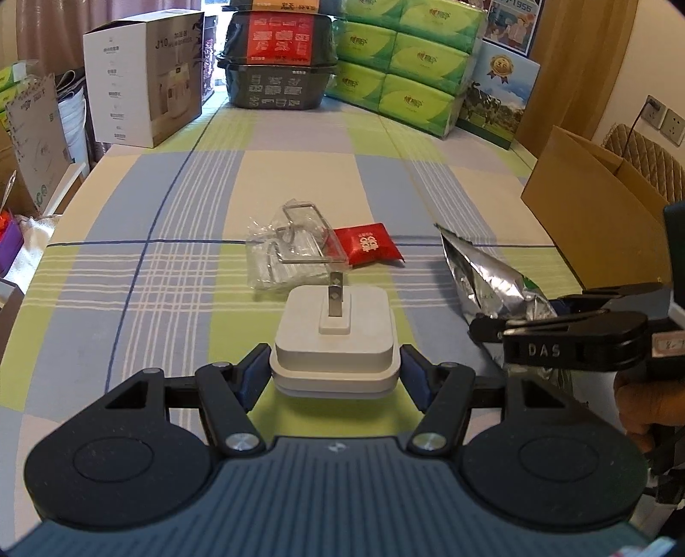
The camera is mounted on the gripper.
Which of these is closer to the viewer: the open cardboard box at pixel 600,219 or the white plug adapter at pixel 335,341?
The white plug adapter
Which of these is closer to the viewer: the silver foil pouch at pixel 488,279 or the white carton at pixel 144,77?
The silver foil pouch
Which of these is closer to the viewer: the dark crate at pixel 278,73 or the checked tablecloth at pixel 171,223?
The checked tablecloth
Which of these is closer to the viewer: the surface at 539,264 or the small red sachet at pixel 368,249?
The small red sachet at pixel 368,249
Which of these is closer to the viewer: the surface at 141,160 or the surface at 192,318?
The surface at 192,318
